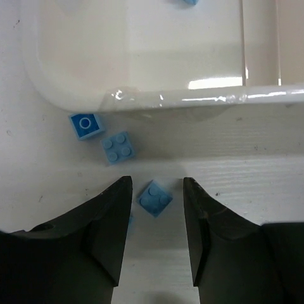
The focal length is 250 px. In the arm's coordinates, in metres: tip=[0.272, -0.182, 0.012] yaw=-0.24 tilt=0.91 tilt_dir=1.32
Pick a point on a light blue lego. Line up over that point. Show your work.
Light blue lego: pixel (155, 198)
Where the gripper would land: (161, 182)
Error right in the picture ~ -0.004 m
Error up in the picture ~ -0.009 m
Picture right, in the arm's axes = (cos(yaw), sin(yaw)) = (cos(-0.24), sin(-0.24)) = (0.971, -0.238)
Picture up, in the arm's axes = (-sin(yaw), cos(yaw)) = (0.238, 0.971)
Move = error right * picture right + error up * picture up = -0.004 * (0.971, -0.238) + (-0.009) * (0.238, 0.971) = (-0.006, -0.008) m
New position = tip + move = (0.272, -0.182) + (-0.006, -0.008) = (0.266, -0.190) m
Length of the move = sqrt((-0.006)**2 + (-0.008)**2) = 0.010 m
Lined up already (within 0.02 m)? 0.010 < 0.02, so yes
